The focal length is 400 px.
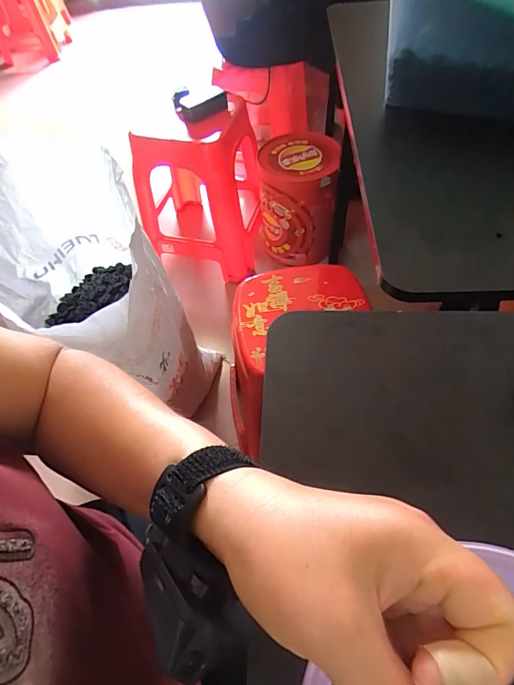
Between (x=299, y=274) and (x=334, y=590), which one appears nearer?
(x=334, y=590)

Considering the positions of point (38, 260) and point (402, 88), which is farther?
point (38, 260)

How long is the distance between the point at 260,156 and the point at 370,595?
119.7 centimetres

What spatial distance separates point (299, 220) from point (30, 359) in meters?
1.03

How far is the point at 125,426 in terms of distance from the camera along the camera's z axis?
25.4 cm

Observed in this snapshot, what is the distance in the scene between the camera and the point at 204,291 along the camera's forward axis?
4.438 ft

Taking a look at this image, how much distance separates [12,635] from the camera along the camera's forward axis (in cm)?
17.6

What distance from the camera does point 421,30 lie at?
1.739 feet

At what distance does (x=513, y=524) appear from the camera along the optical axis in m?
0.28

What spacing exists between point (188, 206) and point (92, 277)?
77.3cm

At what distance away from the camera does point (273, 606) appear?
152mm

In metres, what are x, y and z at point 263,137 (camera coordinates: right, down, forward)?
(0.026, -0.849, 1.672)

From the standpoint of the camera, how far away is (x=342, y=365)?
13.71 inches

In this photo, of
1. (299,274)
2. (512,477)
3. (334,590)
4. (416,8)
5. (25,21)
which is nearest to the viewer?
(334,590)

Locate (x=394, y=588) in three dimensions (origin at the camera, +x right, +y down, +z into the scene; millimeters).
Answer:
(52, 93, 153)

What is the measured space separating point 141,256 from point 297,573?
1.692 ft

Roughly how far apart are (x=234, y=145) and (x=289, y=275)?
563mm

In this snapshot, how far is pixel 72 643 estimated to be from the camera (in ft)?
0.67

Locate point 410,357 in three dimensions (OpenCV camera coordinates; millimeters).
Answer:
(130, 12, 342)

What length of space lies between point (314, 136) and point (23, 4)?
5.278 ft

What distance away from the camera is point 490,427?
0.32 metres

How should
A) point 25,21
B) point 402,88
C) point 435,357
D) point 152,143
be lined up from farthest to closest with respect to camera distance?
1. point 25,21
2. point 152,143
3. point 402,88
4. point 435,357

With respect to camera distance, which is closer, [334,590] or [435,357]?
[334,590]
